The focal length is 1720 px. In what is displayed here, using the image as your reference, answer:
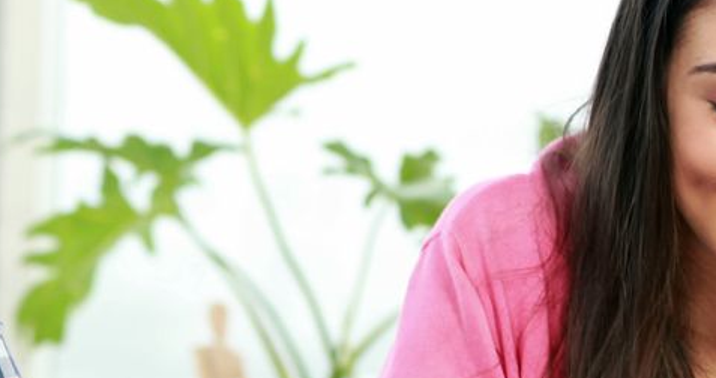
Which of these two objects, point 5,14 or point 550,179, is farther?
point 5,14

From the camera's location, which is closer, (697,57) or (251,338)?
(697,57)

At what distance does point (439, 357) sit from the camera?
1496mm

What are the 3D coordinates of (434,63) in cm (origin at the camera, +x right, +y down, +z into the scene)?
(15, -25, 345)

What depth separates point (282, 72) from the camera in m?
3.01

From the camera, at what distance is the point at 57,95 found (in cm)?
348

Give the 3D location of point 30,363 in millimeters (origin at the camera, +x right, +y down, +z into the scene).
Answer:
(-669, 358, 3491)

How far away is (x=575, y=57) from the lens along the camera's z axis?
3.46 meters

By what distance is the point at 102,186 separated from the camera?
3023mm

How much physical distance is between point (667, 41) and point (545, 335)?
274 mm

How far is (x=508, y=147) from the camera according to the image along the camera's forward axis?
11.4 ft

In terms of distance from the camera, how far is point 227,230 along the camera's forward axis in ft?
11.5

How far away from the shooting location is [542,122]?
291 centimetres

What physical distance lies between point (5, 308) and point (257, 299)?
1.82ft

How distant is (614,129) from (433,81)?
196 cm

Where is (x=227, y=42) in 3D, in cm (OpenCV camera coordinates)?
(-23, -25, 299)

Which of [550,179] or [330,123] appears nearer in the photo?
[550,179]

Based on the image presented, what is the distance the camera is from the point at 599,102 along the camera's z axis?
1.53m

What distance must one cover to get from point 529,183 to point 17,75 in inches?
78.7

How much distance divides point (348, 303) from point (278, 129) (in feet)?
1.23

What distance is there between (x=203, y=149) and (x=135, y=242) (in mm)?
534
